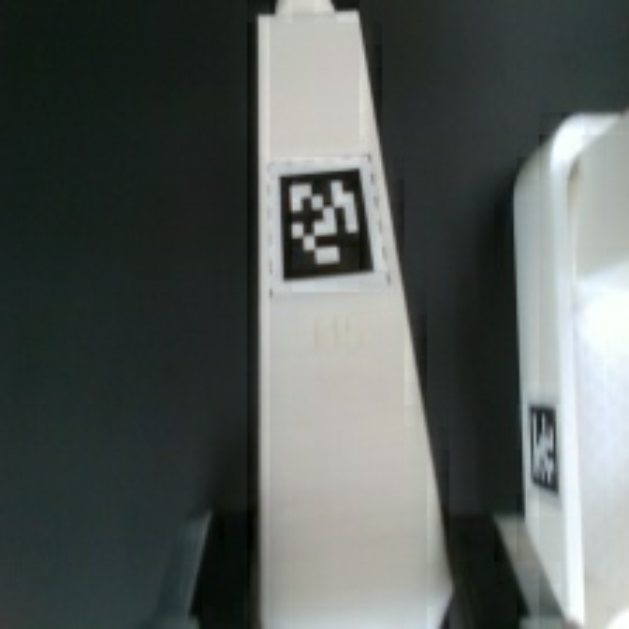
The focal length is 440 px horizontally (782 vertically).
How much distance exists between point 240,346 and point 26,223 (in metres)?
0.101

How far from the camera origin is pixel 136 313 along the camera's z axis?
0.660ft

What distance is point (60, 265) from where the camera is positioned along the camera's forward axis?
20.1cm

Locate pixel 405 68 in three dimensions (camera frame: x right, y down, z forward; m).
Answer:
(0.041, -0.064, 0.210)

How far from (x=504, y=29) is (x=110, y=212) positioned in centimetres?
19.0

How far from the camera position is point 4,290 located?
0.654 feet

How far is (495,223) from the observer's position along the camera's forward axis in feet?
0.680

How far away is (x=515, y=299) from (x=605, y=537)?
0.072 metres

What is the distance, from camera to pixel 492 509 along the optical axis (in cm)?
20.1

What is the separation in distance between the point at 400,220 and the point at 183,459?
116 millimetres

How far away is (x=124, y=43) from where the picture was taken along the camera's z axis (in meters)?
0.206

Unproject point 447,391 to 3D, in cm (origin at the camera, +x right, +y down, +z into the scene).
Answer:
(5.9, 2.1, 20.3)

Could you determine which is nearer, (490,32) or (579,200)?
(579,200)

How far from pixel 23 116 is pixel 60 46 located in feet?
0.080

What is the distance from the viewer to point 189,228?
0.204 meters

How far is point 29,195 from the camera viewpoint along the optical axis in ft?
0.662

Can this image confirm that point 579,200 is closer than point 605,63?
Yes

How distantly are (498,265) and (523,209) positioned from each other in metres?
0.018

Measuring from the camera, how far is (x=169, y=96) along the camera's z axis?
8.11 inches

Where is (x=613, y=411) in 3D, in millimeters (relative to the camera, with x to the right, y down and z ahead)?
(134, 26, 202)
